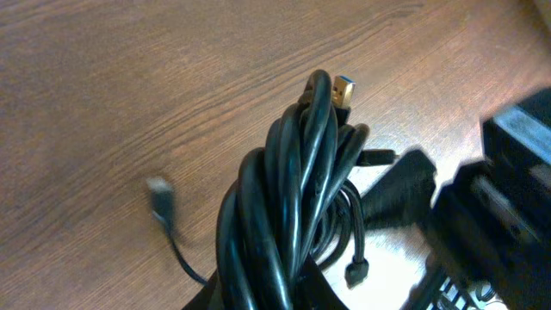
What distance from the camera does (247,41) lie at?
0.33m

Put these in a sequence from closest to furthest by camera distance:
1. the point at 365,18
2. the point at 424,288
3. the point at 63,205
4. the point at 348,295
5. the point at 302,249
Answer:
the point at 302,249
the point at 63,205
the point at 348,295
the point at 424,288
the point at 365,18

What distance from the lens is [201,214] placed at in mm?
279

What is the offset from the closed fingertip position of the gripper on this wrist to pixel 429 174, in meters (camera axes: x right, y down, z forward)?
(0.088, -0.023, 0.062)

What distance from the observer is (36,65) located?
246mm

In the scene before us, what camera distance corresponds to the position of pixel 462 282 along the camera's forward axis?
0.537 ft

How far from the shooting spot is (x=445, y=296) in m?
0.36

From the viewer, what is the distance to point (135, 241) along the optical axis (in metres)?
0.25

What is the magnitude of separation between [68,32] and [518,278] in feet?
1.25

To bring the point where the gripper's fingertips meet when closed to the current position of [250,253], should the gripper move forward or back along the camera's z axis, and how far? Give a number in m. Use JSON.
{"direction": "back", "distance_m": 0.030}

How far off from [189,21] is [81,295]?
28.4 cm

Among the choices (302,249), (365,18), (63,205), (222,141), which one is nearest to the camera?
(302,249)

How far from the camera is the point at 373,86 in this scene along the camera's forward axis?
0.40 meters

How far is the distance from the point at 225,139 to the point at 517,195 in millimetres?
243

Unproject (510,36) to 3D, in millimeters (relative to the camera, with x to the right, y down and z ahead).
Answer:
(486, -247, 575)

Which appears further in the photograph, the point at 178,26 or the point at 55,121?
the point at 178,26

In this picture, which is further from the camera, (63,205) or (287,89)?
(287,89)

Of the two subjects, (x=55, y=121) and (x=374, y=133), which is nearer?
(x=55, y=121)

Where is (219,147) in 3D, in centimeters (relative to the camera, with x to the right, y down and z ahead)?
(-6.0, -0.8, 29.8)

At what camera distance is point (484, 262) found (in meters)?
0.15

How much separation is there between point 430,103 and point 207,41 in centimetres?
34.9

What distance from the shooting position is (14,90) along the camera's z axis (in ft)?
0.78

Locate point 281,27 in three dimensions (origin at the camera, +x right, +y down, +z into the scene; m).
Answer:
(0.007, -0.164, 0.355)

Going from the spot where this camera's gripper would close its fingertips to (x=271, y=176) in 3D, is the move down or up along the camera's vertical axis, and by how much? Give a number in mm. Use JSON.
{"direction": "up", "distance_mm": 28}

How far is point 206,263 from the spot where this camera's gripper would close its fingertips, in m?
0.20

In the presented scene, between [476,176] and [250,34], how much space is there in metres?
0.28

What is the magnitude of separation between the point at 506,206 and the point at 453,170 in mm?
335
